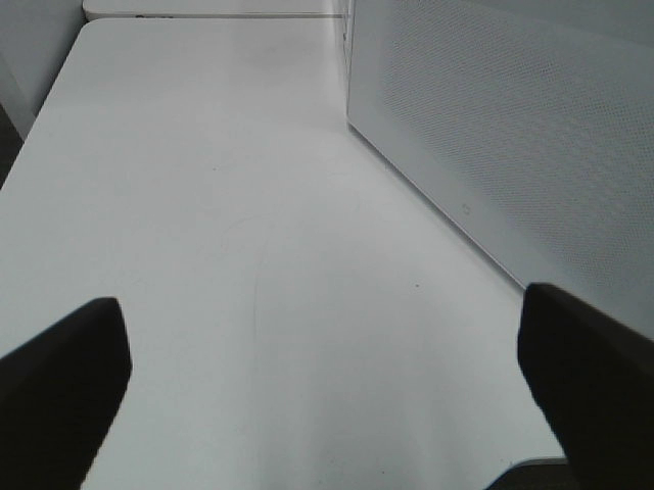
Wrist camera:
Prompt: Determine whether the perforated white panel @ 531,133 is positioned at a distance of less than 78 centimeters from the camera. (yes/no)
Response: yes

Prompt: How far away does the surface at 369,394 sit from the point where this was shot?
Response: approx. 34.9 centimeters

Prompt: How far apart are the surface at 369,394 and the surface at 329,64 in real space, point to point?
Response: approx. 41.3 centimeters

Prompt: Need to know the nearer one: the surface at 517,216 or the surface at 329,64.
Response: the surface at 517,216

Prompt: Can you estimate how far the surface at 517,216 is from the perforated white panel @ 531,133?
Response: approx. 6.9 centimeters

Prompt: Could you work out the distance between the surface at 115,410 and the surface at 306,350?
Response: approx. 26.2 centimeters

